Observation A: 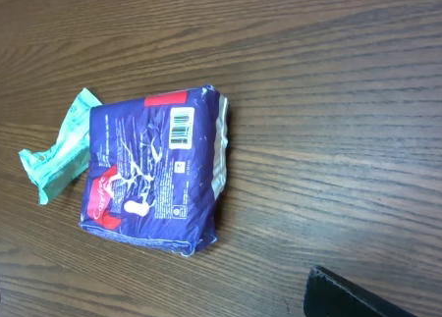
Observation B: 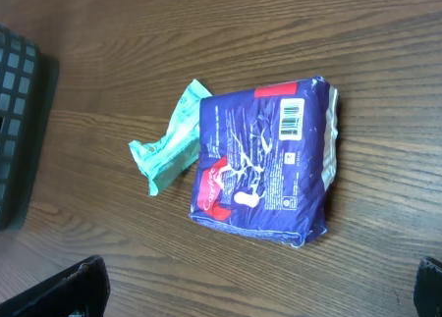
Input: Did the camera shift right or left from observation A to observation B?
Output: left
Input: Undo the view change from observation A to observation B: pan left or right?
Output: right
